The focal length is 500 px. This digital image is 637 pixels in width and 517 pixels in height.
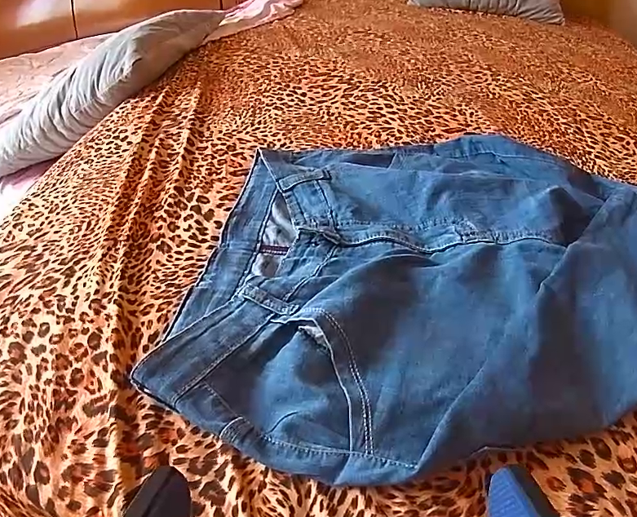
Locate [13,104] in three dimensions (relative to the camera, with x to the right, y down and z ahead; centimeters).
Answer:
(-96.0, -52.5, 133.7)

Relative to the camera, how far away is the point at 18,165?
3.114 feet

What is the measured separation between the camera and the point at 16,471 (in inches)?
11.85

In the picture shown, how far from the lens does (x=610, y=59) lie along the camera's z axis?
1.082 meters

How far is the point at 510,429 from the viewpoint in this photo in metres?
0.289

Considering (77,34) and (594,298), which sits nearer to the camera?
(594,298)

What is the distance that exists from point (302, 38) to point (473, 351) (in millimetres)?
928

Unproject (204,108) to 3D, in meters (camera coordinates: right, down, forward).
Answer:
(-0.179, -0.241, 0.761)

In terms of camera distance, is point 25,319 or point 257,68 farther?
point 257,68

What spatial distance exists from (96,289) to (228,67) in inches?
24.53

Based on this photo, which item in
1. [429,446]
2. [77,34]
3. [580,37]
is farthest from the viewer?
[77,34]

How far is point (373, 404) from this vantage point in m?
0.328

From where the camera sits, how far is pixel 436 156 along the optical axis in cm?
59.9

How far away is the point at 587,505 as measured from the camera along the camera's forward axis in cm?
27.0

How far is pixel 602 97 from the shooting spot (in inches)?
32.77

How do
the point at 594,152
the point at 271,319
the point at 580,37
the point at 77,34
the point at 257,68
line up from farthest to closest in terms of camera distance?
the point at 77,34, the point at 580,37, the point at 257,68, the point at 594,152, the point at 271,319

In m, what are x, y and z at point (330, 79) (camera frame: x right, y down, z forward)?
(0.019, -0.315, 0.842)

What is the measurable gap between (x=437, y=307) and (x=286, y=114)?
441 mm

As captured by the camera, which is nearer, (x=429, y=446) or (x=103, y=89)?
(x=429, y=446)

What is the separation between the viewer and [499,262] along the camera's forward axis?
418 mm

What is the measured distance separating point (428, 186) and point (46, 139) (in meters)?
0.795

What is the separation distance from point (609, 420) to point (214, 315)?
315 millimetres

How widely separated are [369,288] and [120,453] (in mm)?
225
